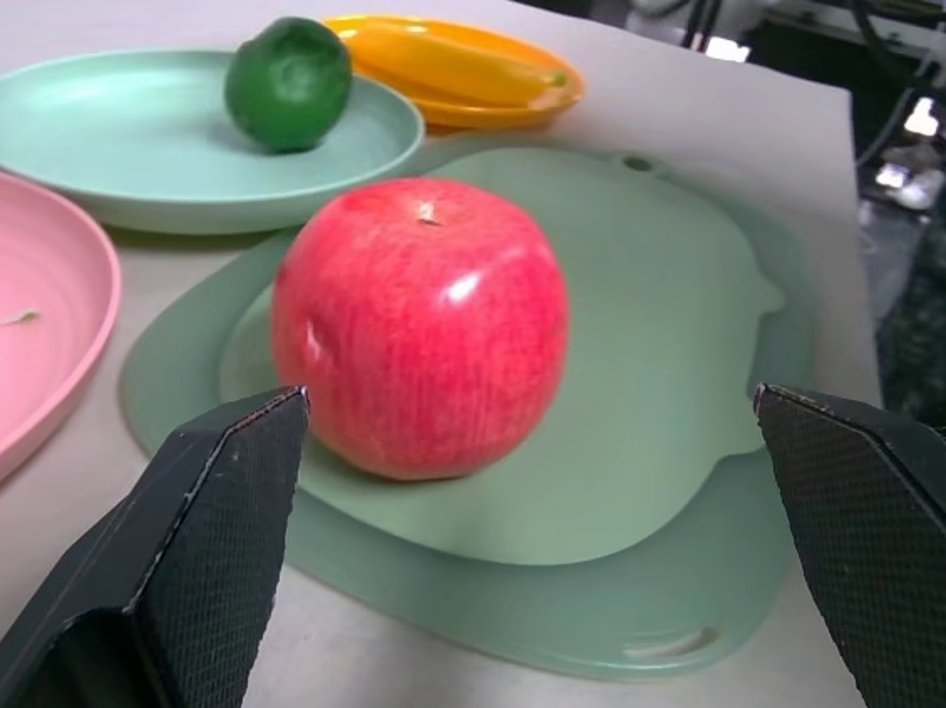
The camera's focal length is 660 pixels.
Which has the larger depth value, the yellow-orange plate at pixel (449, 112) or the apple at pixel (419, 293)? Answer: Farther: the yellow-orange plate
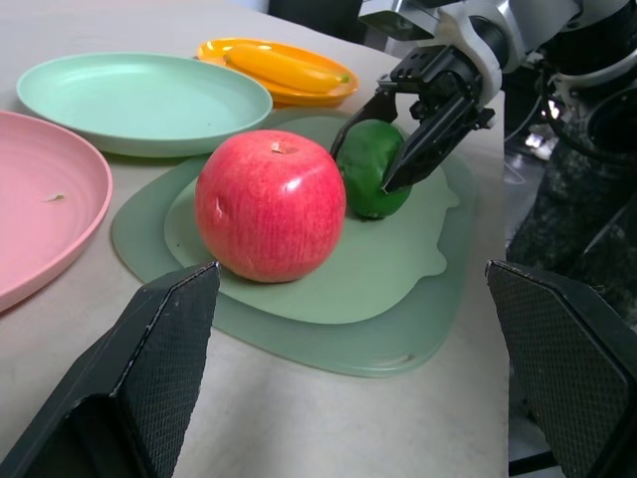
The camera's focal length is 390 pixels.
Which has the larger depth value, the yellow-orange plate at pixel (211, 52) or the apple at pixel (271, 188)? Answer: Farther: the yellow-orange plate
